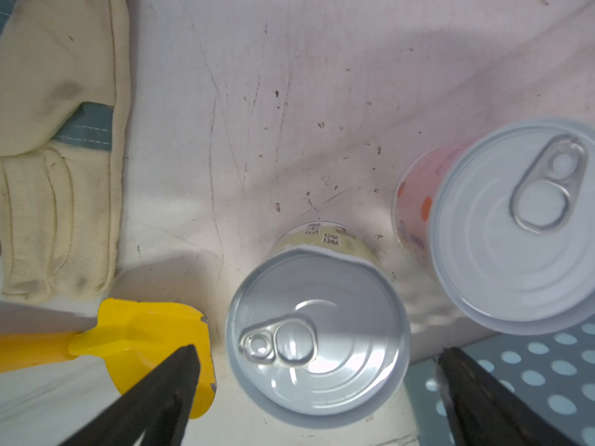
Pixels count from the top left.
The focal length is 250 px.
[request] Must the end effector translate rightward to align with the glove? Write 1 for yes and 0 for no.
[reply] 0
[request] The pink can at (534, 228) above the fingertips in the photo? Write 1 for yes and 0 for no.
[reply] 1
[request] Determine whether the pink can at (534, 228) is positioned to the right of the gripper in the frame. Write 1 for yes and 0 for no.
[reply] 1
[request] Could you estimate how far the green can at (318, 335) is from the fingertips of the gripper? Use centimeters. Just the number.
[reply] 0.9
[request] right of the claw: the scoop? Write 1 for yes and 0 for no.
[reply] 0
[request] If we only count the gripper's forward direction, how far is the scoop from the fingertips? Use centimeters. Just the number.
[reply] 5.2
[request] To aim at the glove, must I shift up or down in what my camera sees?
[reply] up
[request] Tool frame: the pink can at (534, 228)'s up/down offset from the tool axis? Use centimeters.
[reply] 4.4 up
